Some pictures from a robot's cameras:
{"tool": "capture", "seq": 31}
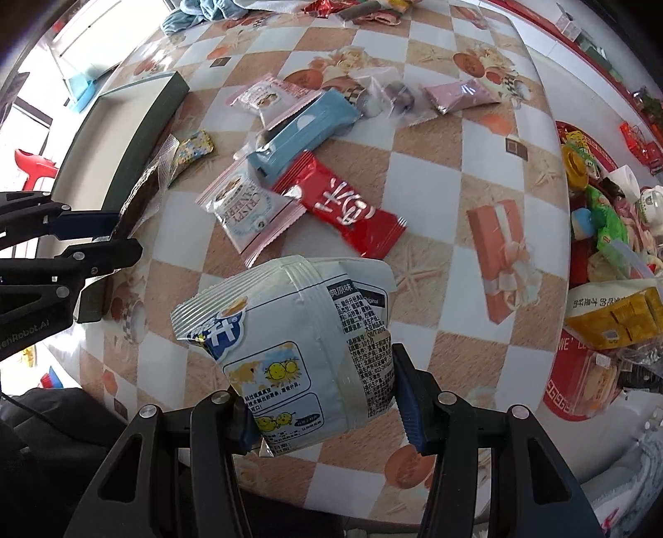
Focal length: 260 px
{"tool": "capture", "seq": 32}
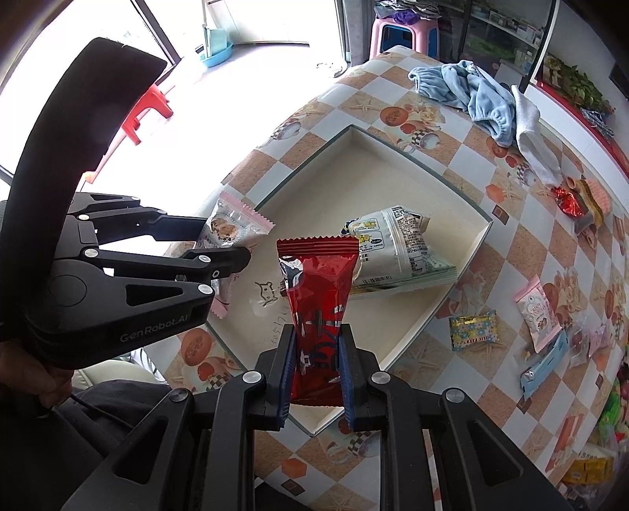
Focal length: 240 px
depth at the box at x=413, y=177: 26.1cm
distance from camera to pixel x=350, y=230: 21.3cm
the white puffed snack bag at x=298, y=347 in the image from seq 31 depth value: 7.9cm
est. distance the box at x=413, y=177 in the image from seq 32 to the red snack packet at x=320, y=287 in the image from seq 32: 22.0cm
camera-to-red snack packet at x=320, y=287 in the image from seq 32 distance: 11.4cm
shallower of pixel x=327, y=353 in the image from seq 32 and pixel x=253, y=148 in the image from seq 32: pixel x=327, y=353 in the image from seq 32
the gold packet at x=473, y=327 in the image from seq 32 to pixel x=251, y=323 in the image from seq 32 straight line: 23.8cm
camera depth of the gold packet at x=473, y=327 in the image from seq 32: 21.0cm
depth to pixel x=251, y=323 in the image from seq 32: 25.2cm
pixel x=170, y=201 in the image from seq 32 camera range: 107.2cm
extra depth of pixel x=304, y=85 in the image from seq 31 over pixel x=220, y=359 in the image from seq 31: 12.1cm
